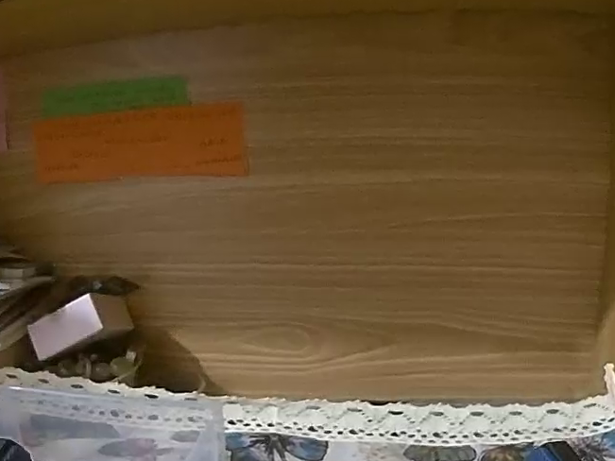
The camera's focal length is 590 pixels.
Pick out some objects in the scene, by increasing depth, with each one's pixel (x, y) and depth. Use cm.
small white box: [93, 317]; 47.1 cm
orange sticky note: [208, 139]; 48.4 cm

